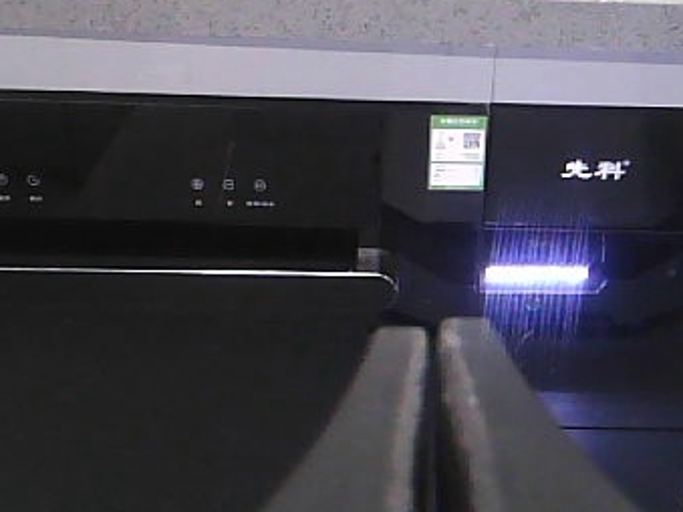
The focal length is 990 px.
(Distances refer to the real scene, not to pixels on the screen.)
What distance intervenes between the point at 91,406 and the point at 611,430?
457 mm

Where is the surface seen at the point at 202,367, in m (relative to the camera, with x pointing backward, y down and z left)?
(-0.892, 0.094, 0.117)

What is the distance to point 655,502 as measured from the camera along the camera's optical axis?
96.3 centimetres

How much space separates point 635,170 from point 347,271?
0.244 meters

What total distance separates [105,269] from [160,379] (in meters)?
0.128

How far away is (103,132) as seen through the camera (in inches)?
31.04

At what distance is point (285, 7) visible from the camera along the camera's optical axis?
72.1 centimetres

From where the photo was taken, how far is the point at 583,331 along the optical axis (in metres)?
0.867

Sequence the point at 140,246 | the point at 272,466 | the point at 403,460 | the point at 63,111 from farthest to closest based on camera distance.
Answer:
the point at 272,466
the point at 140,246
the point at 63,111
the point at 403,460

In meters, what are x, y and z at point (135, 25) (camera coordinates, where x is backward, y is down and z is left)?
(-0.734, -0.167, 0.149)

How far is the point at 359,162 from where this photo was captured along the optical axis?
2.606ft

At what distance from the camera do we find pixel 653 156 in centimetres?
78.0

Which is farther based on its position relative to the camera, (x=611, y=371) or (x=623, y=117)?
(x=611, y=371)

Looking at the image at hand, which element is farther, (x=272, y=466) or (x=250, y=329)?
(x=272, y=466)

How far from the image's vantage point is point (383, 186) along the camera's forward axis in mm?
805

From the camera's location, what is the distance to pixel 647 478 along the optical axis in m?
0.948

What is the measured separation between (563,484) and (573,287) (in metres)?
0.778

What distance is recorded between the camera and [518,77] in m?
0.749

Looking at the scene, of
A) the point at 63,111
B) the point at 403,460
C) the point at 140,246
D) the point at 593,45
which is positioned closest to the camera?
the point at 403,460

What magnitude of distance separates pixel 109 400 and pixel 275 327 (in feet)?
0.525

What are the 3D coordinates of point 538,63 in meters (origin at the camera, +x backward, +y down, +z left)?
(-0.740, -0.143, -0.148)

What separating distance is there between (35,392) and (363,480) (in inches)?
34.03

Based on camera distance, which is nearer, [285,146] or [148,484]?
[285,146]
